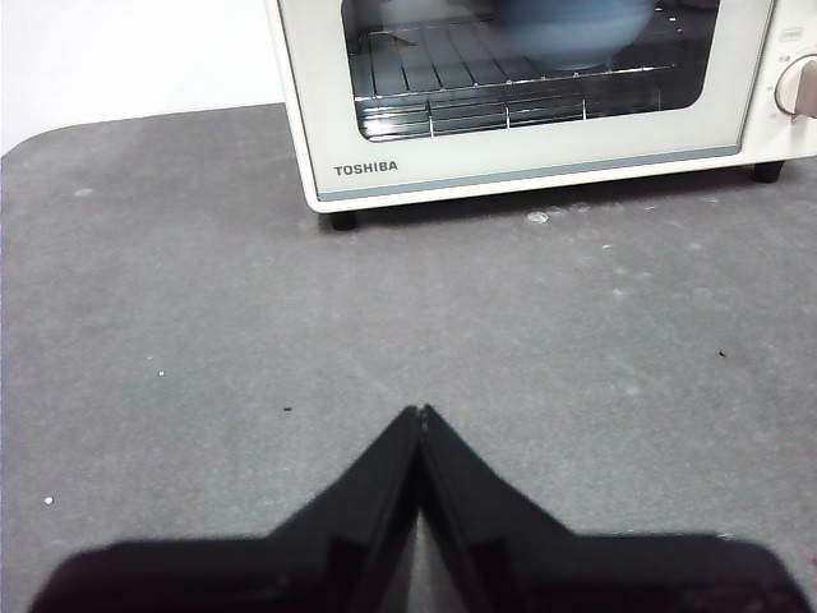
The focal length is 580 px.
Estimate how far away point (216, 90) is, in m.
0.67
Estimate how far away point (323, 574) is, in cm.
5.3
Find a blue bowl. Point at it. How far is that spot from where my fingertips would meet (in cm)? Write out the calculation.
Where the fingertips would meet: pixel (422, 446), depth ≈ 12.3 cm
Blue bowl: pixel (571, 35), depth ≈ 36.1 cm
Forward = object depth − fingertip depth = 36.1 − 12.3 = 23.8 cm
Right of the fingertips ≈ 9.4 cm
Down from the fingertips ≈ -19.8 cm
Distance = √(forward² + right² + down²) = √(23.8² + 9.4² + (-19.8)²) = 32.4 cm
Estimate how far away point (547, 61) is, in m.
0.37
